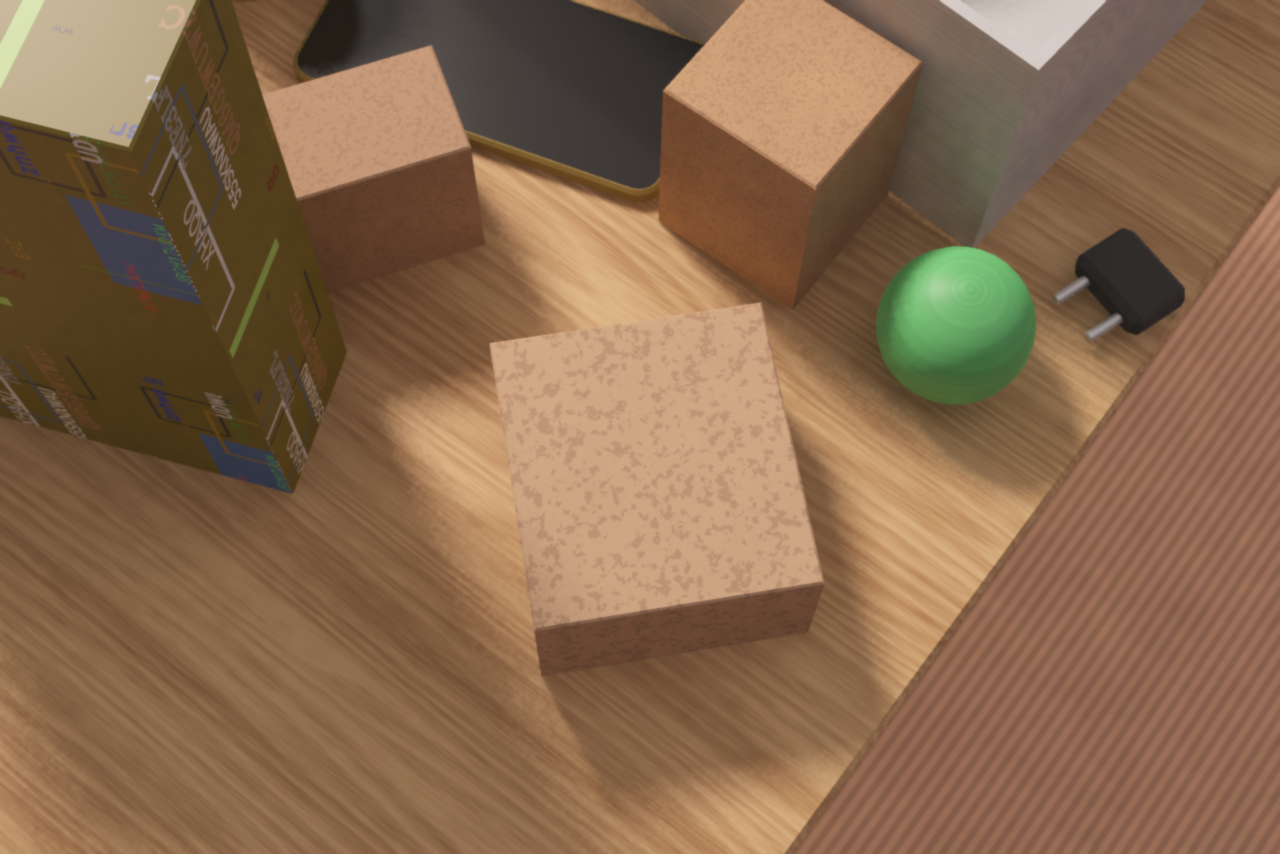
Let me know the depth of the box at 379,167. [cm] Answer in JSON. Answer: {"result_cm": 60.9}
Let me know the depth of pixel 631,594. [cm] Answer in JSON. Answer: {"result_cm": 56.4}
Let me know the depth of the plug at 1125,284. [cm] Answer in JSON. Answer: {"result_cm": 65.7}
Let me know the depth of pixel 345,189. [cm] Answer in JSON. Answer: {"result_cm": 60.9}
Let me know the depth of pixel 339,377. [cm] Answer in JSON. Answer: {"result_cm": 65.4}
Let me know the depth of pixel 735,210. [cm] Answer in JSON. Answer: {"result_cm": 63.3}
farther from camera: pixel 317,577 than pixel 21,133? Answer in JSON. Answer: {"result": true}
What's the distance to the phone at 526,78 from the camera position? [cm] Answer in JSON. Answer: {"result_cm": 69.8}
